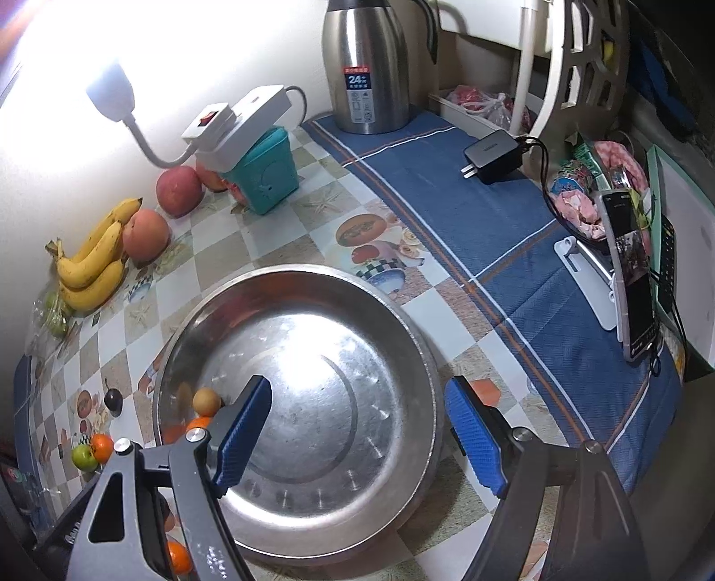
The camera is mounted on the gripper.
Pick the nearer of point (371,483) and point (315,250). Point (371,483).
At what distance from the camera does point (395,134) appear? ~357 millimetres.
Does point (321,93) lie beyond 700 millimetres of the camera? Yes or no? No.
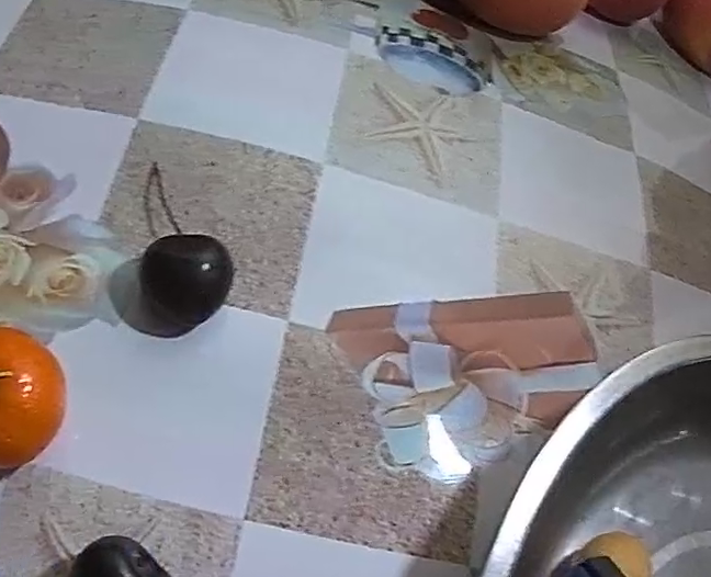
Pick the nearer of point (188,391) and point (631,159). Point (188,391).
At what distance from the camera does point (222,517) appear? ~172 millimetres.
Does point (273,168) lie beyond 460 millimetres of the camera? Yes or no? No.
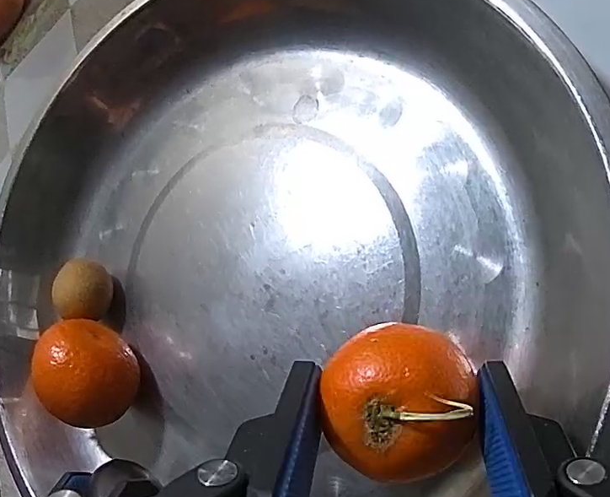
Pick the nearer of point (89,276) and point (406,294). Point (406,294).
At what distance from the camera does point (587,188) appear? ~108 millimetres.
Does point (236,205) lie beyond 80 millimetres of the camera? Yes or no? Yes.
